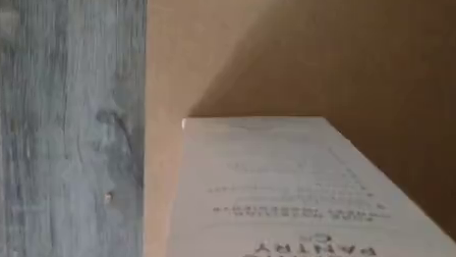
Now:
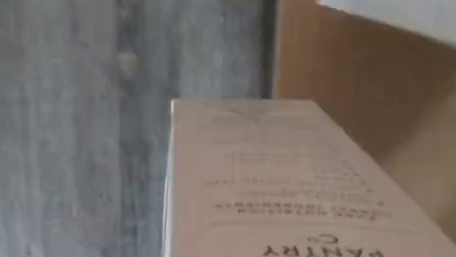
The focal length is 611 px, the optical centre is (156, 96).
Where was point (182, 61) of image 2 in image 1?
[70, 21]
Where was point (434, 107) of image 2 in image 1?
[331, 57]
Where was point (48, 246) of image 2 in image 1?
out of view
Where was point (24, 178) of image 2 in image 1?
out of view
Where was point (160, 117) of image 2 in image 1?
[46, 86]
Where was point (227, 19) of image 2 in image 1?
out of view
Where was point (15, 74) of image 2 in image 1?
out of view
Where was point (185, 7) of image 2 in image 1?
out of view
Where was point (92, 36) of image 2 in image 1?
out of view
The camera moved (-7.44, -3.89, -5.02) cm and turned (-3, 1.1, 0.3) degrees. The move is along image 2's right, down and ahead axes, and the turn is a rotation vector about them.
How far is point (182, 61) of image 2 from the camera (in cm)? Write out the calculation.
In image 1: (70, 21)
Lens distortion: small
Without the rotation = (70, 21) rotated by (3, -1.1, -0.3) degrees = (57, -11)
Disparity in x = 57 - 182 = -125 px
Pixels from centre = 57 - 156 = -99 px
Depth = (focal length * move right - pixels from centre * move ahead) / disparity = (611 * (-7.44) - (-99) * (-5.02)) / (-125) = (-4545.84 - 496.98) / (-125) = -5042.82 / (-125) = 40.3 cm
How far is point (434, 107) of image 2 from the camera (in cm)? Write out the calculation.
In image 1: (331, 57)
Lens distortion: small
Without the rotation = (331, 57) rotated by (3, -1.1, -0.3) degrees = (319, 24)
Disparity in x = 319 - 434 = -115 px
Pixels from centre = 319 - 156 = 163 px
Depth = (focal length * move right - pixels from centre * move ahead) / disparity = (611 * (-7.44) - 163 * (-5.02)) / (-115) = (-4545.84 - (-818.26)) / (-115) = -3727.58 / (-115) = 32.4 cm
